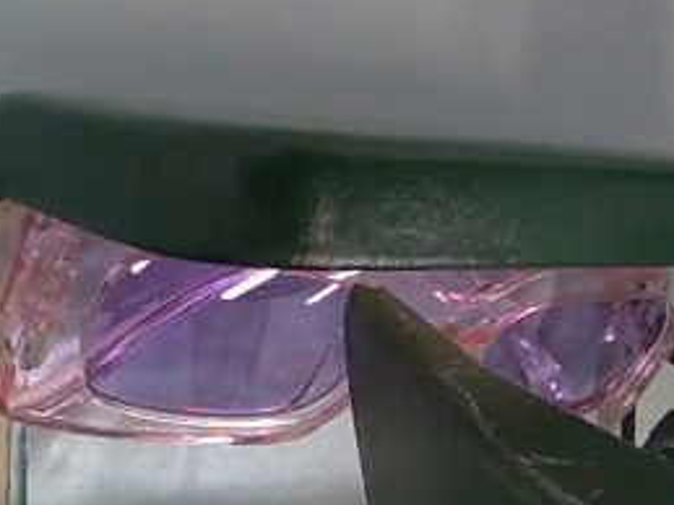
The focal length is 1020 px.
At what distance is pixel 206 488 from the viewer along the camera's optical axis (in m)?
0.19

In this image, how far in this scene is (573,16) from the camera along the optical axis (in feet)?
0.82

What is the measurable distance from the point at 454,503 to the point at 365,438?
0.04 metres

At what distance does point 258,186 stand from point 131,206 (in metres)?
0.02

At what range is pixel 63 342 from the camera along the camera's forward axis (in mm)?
159

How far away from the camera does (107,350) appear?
16.2 cm

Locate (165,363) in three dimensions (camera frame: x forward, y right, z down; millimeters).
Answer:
(167, -28, 18)

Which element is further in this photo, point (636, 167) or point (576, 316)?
point (576, 316)

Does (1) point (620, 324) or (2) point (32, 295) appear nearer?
(2) point (32, 295)

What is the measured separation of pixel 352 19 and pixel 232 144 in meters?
0.12

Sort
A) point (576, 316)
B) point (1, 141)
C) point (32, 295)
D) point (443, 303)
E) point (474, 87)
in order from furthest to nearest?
point (474, 87), point (576, 316), point (443, 303), point (32, 295), point (1, 141)

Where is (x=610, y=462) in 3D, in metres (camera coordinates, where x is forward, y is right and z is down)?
(0.088, 0.022, 0.017)

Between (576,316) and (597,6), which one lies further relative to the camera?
(597,6)

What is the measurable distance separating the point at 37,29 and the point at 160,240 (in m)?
0.08

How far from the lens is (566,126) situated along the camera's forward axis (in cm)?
25.2

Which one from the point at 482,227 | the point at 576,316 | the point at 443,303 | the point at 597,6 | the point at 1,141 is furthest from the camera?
the point at 597,6

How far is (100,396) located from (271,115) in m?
0.07

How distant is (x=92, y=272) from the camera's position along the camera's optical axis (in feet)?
0.51

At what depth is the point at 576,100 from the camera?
0.25 meters

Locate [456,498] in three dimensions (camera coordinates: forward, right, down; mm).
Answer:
(94, 10, 22)

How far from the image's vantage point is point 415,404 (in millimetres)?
109

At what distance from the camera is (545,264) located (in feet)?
0.40
